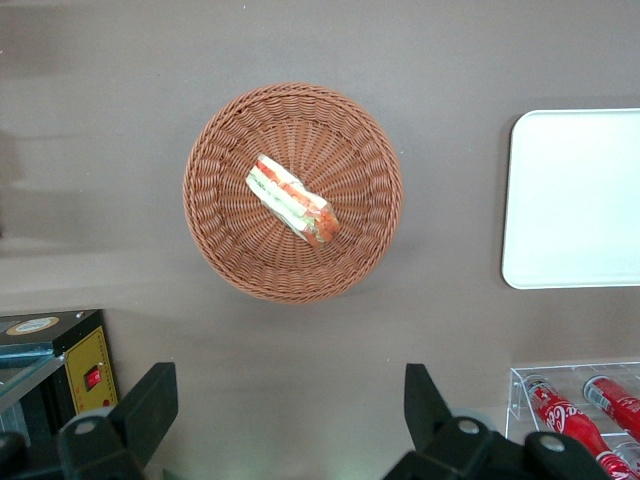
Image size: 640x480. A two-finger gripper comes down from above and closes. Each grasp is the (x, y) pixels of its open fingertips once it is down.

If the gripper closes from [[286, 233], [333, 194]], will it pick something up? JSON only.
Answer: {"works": true}

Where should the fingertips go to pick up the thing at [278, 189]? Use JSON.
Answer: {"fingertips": [[287, 238], [316, 182]]}

